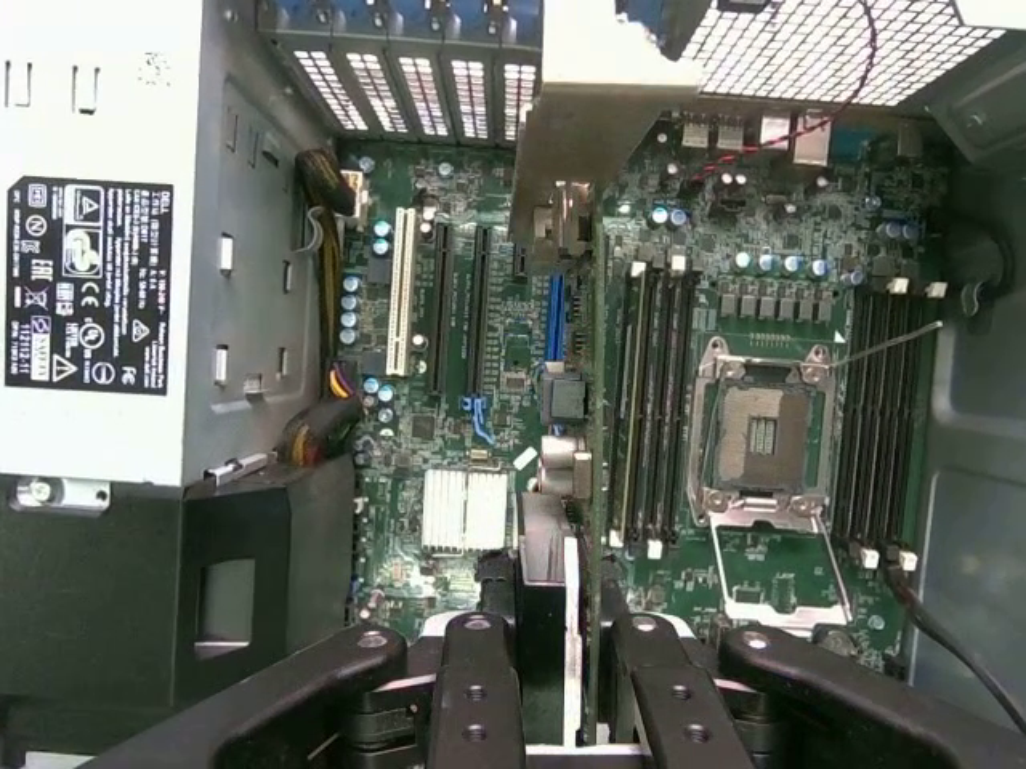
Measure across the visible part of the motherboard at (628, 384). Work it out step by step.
Physical size ≈ 31.4 cm
Opposite edges: (345, 368), (926, 402)
Size in the image = √((926 - 345)² + (402 - 368)²) = 582 px
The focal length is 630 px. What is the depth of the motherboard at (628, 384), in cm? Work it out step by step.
Distance = focal length × physical size / size in the image = 630 × 31.4 / 582 = 34.0 cm
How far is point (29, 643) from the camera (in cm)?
19.7
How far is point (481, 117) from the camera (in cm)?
29.6
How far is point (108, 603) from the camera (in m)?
0.20
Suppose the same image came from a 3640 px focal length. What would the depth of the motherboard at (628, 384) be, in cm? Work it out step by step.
Distance = focal length × physical size / size in the image = 3640 × 31.4 / 582 = 196.4 cm
